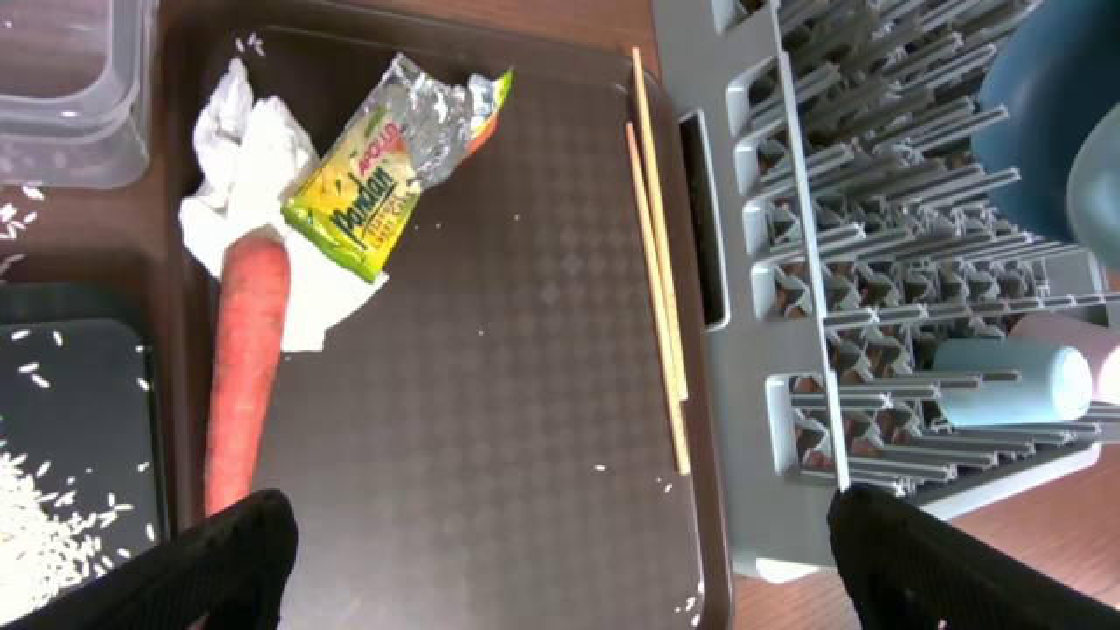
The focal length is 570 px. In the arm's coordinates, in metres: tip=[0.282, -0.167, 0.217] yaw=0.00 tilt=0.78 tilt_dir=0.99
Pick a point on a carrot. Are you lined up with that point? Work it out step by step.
Carrot: at (258, 272)
Where the gripper would land if it went straight down: (354, 444)
Offset right in the image ≈ -0.051 m
Offset up in the image ≈ 0.078 m
Image right, in the arm's axes = (cos(yaw), sin(yaw)) = (cos(0.00), sin(0.00)) = (1.000, 0.000)
Image up, in the arm's axes = (-sin(yaw), cos(yaw)) = (0.000, 1.000)
Move = offset right · image right + offset up · image up = -0.051 · (1.000, 0.000) + 0.078 · (0.000, 1.000) = (-0.051, 0.078) m
Target = tip + move = (0.282, -0.167) + (-0.051, 0.078) = (0.231, -0.089) m
Distance to move = √((-0.051)² + 0.078²) = 0.093 m
Lined up (within 0.02 m)? 0.093 ≥ 0.02, so no
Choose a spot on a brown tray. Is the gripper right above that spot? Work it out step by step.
Brown tray: at (476, 392)
Where the gripper would land if it went straight down: (354, 444)
Offset right in the image ≈ 0.063 m
Offset up in the image ≈ 0.028 m
Image right, in the arm's axes = (cos(yaw), sin(yaw)) = (cos(0.00), sin(0.00)) = (1.000, 0.000)
Image up, in the arm's axes = (-sin(yaw), cos(yaw)) = (0.000, 1.000)
Move = offset right · image right + offset up · image up = 0.063 · (1.000, 0.000) + 0.028 · (0.000, 1.000) = (0.063, 0.028) m
Target = tip + move = (0.282, -0.167) + (0.063, 0.028) = (0.345, -0.139) m
Distance to move = √(0.063² + 0.028²) = 0.069 m
Lined up (within 0.02 m)? 0.069 ≥ 0.02, so no
